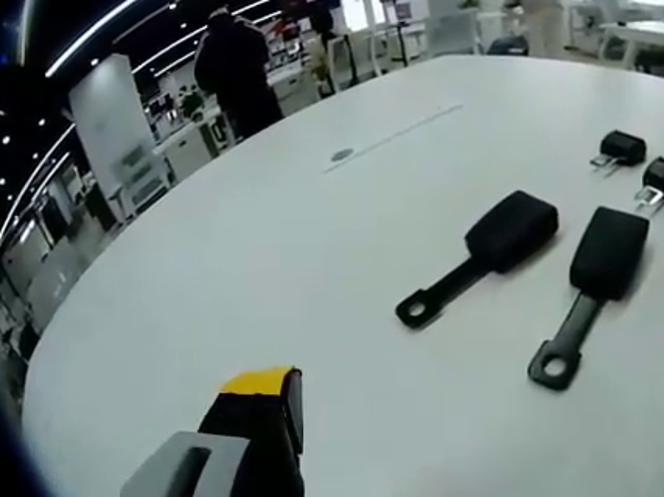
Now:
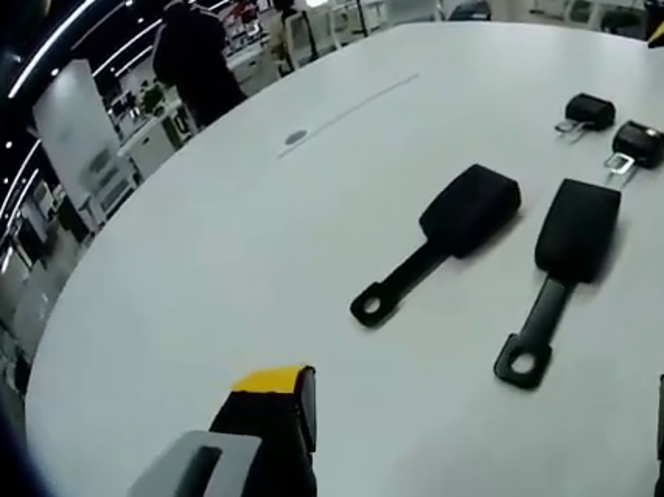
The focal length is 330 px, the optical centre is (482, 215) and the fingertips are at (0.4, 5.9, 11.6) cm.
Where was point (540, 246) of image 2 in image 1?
[574, 265]
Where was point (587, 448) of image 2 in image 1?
[609, 448]
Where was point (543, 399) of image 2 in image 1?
[571, 401]
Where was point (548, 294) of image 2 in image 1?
[580, 308]
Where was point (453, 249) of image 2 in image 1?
[494, 265]
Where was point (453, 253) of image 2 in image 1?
[494, 269]
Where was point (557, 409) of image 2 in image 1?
[584, 411]
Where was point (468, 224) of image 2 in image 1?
[510, 243]
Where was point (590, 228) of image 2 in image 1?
[620, 251]
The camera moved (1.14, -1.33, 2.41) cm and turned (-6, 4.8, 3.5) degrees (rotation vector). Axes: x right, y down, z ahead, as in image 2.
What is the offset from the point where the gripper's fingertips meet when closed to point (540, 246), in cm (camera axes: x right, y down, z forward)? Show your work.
Same point in image 1: (574, 265)
Lens distortion: small
Corrected for the turn = (574, 265) rotated by (6, -4.8, -3.5) degrees = (546, 225)
Parallax in y = 225 - 246 = -21 px
Pixels from centre = 225 - 215 = 10 px
Depth = (focal length · move down - pixels from centre · move ahead) / parallax = (330 · (-1.33) - 10 · 2.41) / (-21) = (-438.9 - 24.1) / (-21) = -463 / (-21) = 22.0 cm
Right of the camera = (x - centre x) · depth / focal length = (540 - 482) · 22.0 / 330 = 3.9 cm
Down from the camera = (y - centre y) · depth / focal length = (246 - 215) · 22.0 / 330 = 2.1 cm
From the fingertips = (right, down, depth) - fingertips = (3.9, 2.1, 22.0) - (0.4, 5.9, 11.6) = (3.5, -3.8, 10.4) cm
Between the fingers? no
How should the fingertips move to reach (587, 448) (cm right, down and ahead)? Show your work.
Same point in image 1: (609, 448)
Lens distortion: significant, but it mostly cancels in the depth
Corrected for the turn = (609, 448) rotated by (6, -4.8, -3.5) degrees = (583, 388)
Parallax in y = 388 - 448 = -60 px
Pixels from centre = 388 - 215 = 173 px
Depth = (focal length · move down - pixels from centre · move ahead) / parallax = (330 · (-1.33) - 173 · 2.41) / (-60) = (-438.9 - 416.93) / (-60) = -855.83 / (-60) = 14.3 cm
Right of the camera ≈ 5.8 cm
Down from the camera ≈ 12.9 cm
From the fingertips = (right, down, depth) - fingertips = (5.8, 12.9, 14.3) - (0.4, 5.9, 11.6) = (5.4, 7.0, 2.7) cm
Between the fingers? no
